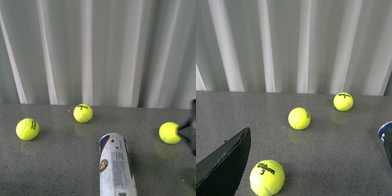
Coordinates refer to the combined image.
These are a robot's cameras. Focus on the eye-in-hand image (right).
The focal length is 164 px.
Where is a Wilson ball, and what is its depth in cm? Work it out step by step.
Location: (267, 177)
Opposite edges: (249, 177), (285, 177)
Size in the image = 285 − 249 = 36 px
True size ≈ 6.9 cm
Distance from the camera = focal length × true size / size in the image = 164 × 6.9 / 36 = 31.4 cm
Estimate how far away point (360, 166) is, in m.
0.41
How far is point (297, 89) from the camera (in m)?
0.72
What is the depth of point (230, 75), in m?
0.67
